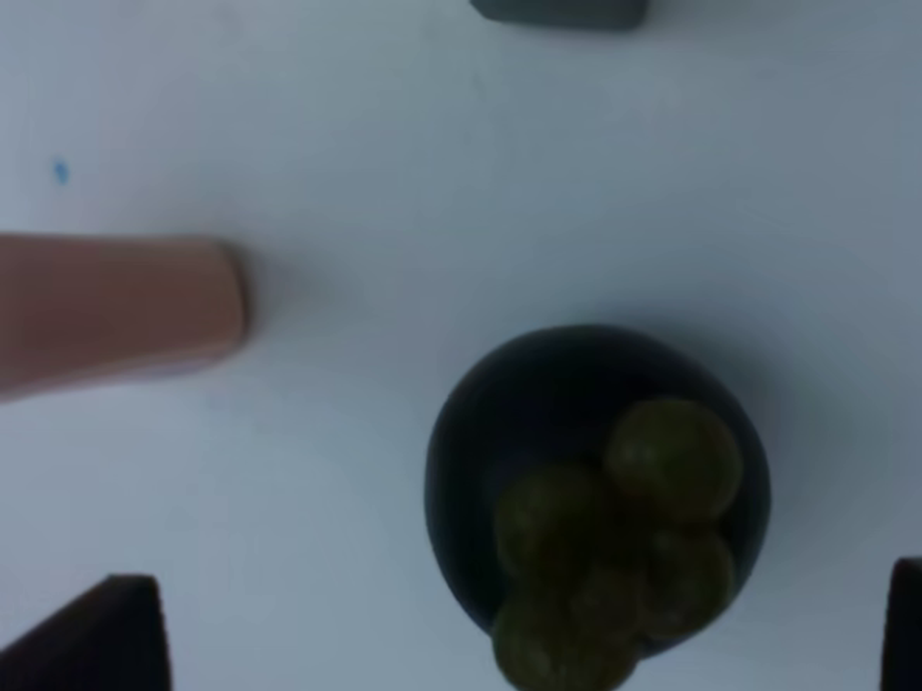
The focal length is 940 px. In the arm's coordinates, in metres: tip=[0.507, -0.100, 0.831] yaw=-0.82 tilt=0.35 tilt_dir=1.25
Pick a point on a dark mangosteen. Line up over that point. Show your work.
Dark mangosteen: at (597, 496)
Where the gripper would land: (537, 558)
Offset right in the image ~ 0.008 m
Offset up in the image ~ 0.009 m
Image right, in the arm's axes = (cos(yaw), sin(yaw)) = (cos(-0.82), sin(-0.82)) = (0.682, -0.731)
Image up, in the arm's axes = (-sin(yaw), cos(yaw)) = (0.731, 0.682)
Move = offset right * image right + offset up * image up = 0.008 * (0.682, -0.731) + 0.009 * (0.731, 0.682) = (0.012, 0.000) m
New position = tip + move = (0.507, -0.100) + (0.012, 0.000) = (0.519, -0.100) m
Length of the move = sqrt(0.012**2 + 0.000**2) = 0.012 m
Lined up before moving (within 0.02 m)? 0.012 < 0.02, so yes
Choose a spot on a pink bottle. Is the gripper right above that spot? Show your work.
Pink bottle: at (116, 310)
Where the gripper would land: (537, 558)
Offset right in the image ~ -0.076 m
Offset up in the image ~ 0.036 m
Image right, in the arm's axes = (cos(yaw), sin(yaw)) = (cos(-0.82), sin(-0.82)) = (0.682, -0.731)
Image up, in the arm's axes = (-sin(yaw), cos(yaw)) = (0.731, 0.682)
Move = offset right * image right + offset up * image up = -0.076 * (0.682, -0.731) + 0.036 * (0.731, 0.682) = (-0.026, 0.080) m
New position = tip + move = (0.507, -0.100) + (-0.026, 0.080) = (0.481, -0.020) m
Length of the move = sqrt((-0.026)**2 + 0.080**2) = 0.084 m
Lined up (within 0.02 m)? 0.084 >= 0.02, so no
